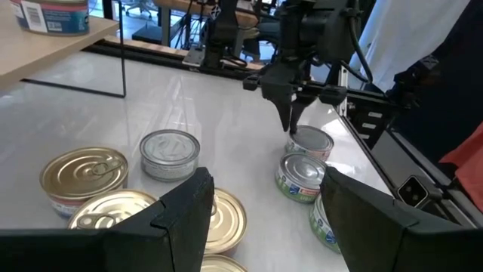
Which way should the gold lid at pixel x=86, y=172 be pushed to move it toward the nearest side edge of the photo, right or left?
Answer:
left
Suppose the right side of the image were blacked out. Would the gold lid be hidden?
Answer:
no
